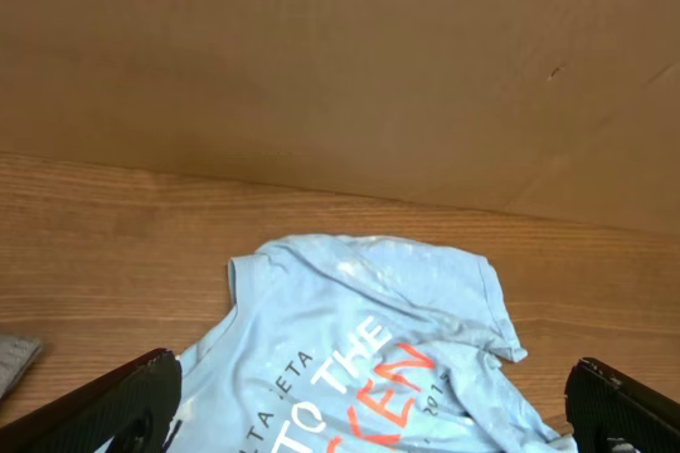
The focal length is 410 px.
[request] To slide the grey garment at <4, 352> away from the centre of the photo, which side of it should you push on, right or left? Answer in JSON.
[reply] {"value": "right"}
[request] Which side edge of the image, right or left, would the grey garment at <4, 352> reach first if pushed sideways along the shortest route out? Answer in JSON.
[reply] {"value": "left"}
